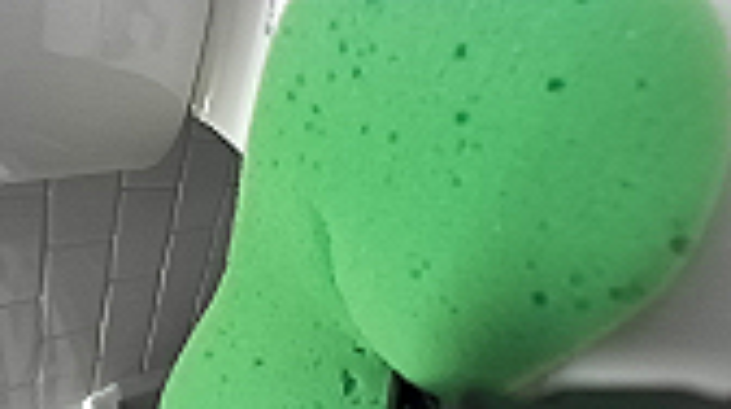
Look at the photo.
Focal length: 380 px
<question>How far is the spot at column 202, row 280 from where the picture was taken?</question>
<answer>0.718m.</answer>
<question>Depth of the spot at column 115, row 363 minus depth of the spot at column 211, row 93?</question>
<answer>0.344m.</answer>
<question>what is distance between the spot at column 215, row 41 and the spot at column 211, row 93</question>
<answer>0.042m.</answer>
<question>What distance is the spot at column 106, row 63 from the camera at?</question>
<answer>0.268m.</answer>
<question>Compute the depth of the spot at column 232, row 63 in camera coordinates.</question>
<answer>0.297m.</answer>
<question>Along the viewing direction, how far away is the spot at column 115, row 137?</question>
<answer>0.306m.</answer>
<question>Report the depth value at the spot at column 215, row 41.</question>
<answer>0.304m.</answer>
<question>How long would a straight line from the spot at column 106, row 63 to the spot at column 115, row 363 be?</question>
<answer>0.600m.</answer>
